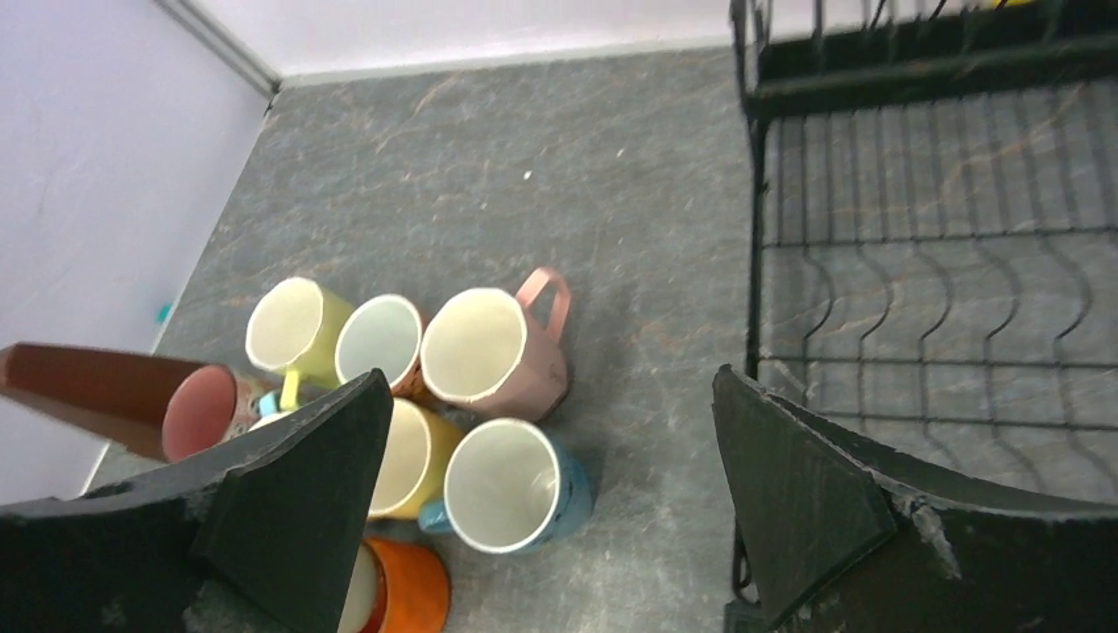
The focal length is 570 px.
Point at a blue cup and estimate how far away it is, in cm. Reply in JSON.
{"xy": [518, 495], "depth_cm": 40.9}
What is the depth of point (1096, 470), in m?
0.313
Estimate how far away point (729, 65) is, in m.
0.539
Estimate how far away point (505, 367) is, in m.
0.419
